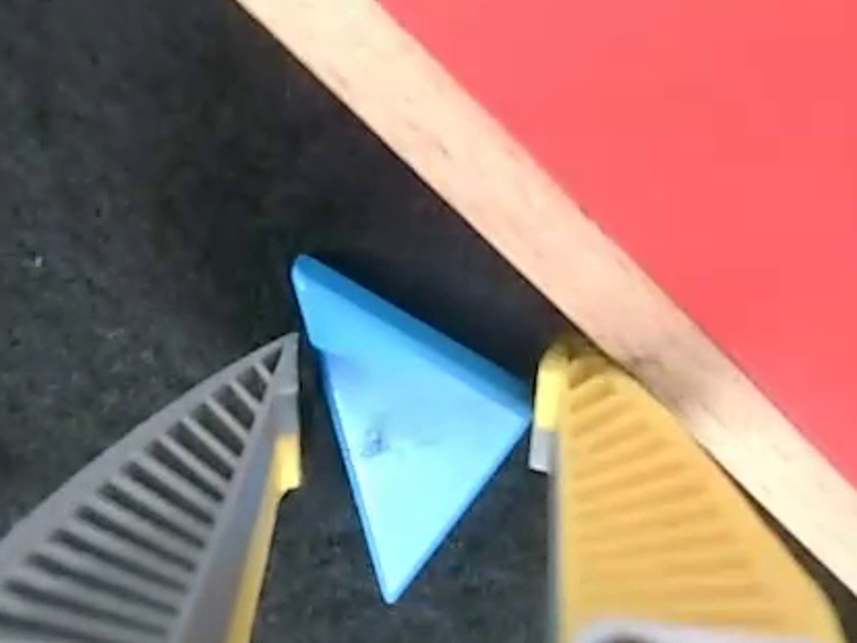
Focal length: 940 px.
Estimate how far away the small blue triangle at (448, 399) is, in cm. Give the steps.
Real span ≈ 2.3 cm
Edge pixels: (335, 432), (516, 380)
Apparent span = sqrt((516 - 335)^2 + (432 - 380)^2) = 188 px
Depth = focal length * real span / apparent span = 940 * 2.3 / 188 = 11.5 cm
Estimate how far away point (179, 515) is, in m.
0.093
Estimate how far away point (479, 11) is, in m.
0.097
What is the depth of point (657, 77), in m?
0.098
